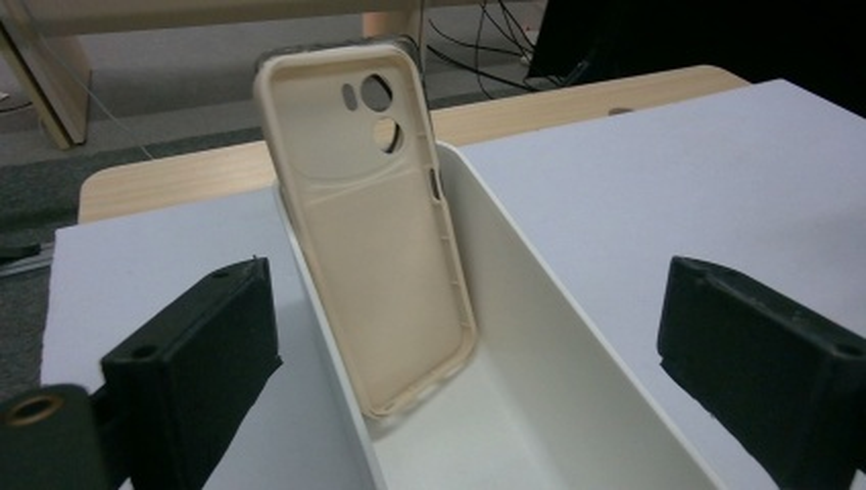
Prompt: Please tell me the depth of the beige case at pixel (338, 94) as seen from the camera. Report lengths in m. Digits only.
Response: 0.199

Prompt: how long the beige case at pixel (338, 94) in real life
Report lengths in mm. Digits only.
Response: 172

